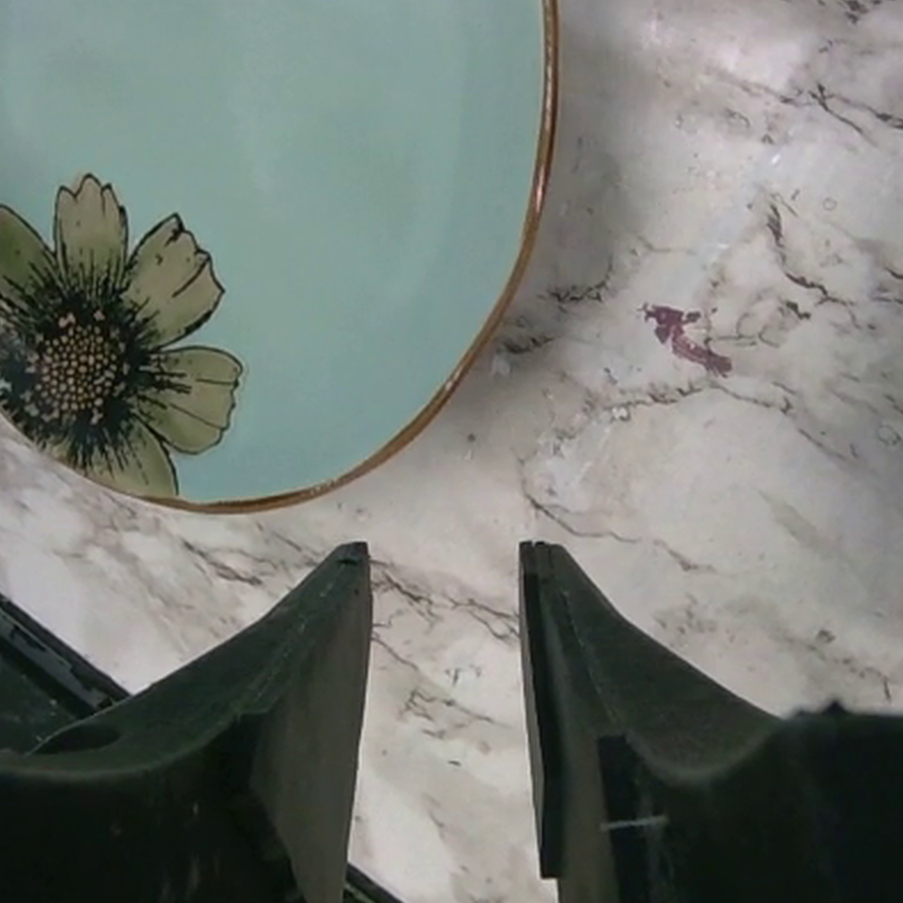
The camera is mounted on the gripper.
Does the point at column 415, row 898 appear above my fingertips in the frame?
no
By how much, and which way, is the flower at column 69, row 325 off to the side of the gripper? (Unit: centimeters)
left by 11.1 cm
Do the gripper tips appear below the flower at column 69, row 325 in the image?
yes
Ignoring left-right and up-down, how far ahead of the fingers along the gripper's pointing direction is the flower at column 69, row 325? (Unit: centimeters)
roughly 10.8 cm
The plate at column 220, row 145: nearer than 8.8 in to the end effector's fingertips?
yes
